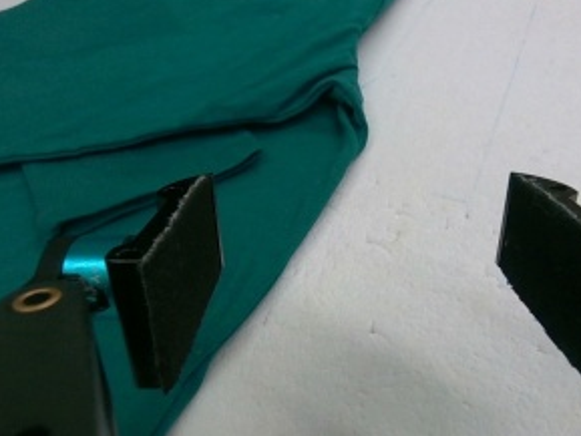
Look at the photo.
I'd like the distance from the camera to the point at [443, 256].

I'd say 0.16 meters.

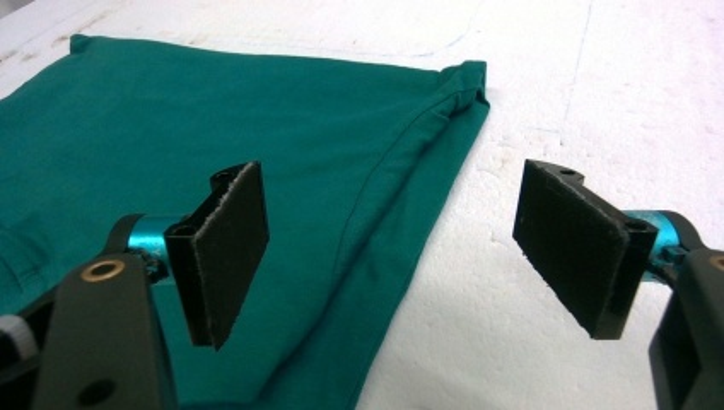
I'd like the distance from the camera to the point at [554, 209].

I'd say 0.09 meters.

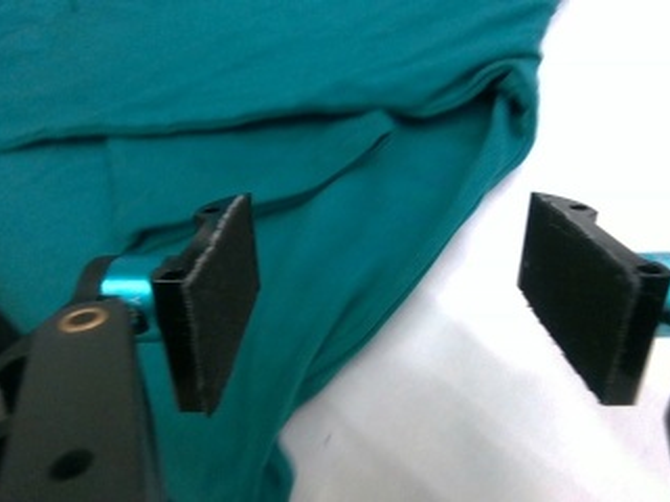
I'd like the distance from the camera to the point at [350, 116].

I'd say 0.19 meters.

